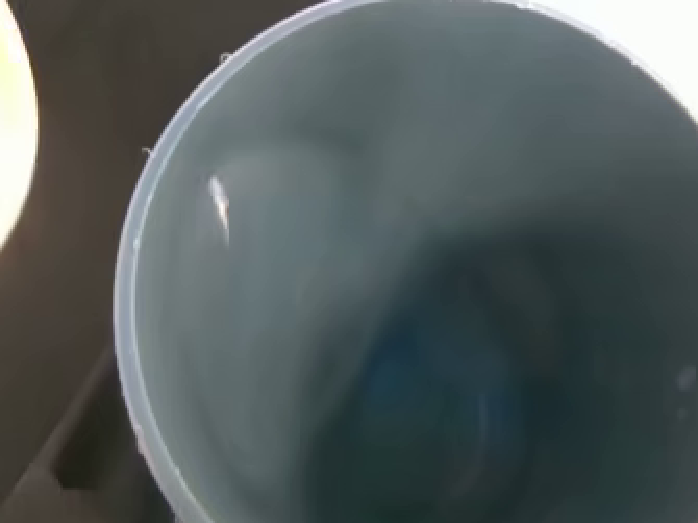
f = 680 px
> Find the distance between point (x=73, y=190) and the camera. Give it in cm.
26.7 centimetres
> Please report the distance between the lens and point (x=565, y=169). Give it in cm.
9.5 centimetres
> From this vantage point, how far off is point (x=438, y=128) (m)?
0.097 metres
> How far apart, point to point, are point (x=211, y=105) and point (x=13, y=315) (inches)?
8.2 inches
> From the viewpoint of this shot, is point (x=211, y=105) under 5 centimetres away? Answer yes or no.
No
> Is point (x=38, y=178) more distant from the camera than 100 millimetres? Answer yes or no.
Yes
